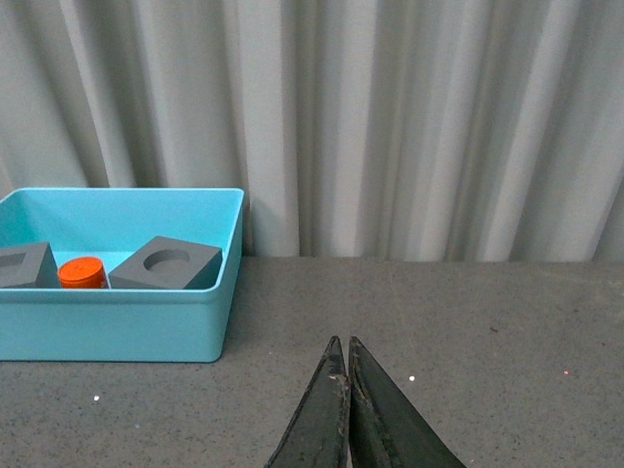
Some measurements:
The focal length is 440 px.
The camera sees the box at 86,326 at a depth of 16 inches.
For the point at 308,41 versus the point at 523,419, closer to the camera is the point at 523,419.
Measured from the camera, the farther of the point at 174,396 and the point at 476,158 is the point at 476,158.
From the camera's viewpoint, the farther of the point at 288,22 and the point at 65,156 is the point at 65,156.
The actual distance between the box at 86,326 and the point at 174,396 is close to 4 inches.
